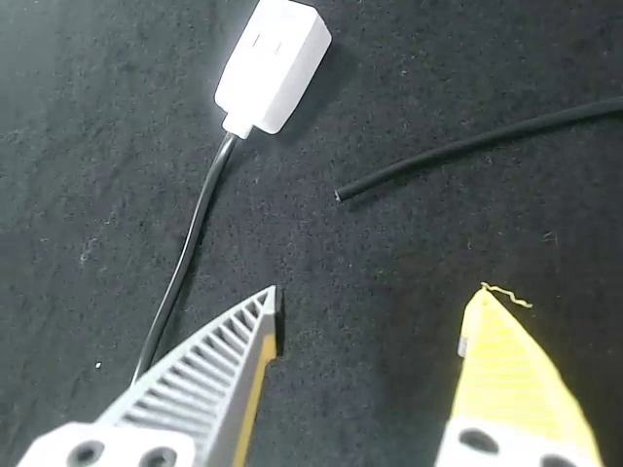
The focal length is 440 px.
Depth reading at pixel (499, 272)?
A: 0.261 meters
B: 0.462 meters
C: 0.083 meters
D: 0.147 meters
D
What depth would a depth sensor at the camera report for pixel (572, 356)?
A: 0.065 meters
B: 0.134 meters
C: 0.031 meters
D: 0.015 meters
B
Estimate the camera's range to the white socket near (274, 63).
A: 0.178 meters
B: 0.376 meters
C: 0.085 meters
A
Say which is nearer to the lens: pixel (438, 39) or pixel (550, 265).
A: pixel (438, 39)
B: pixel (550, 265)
B
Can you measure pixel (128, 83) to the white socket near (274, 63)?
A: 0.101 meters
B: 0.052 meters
A
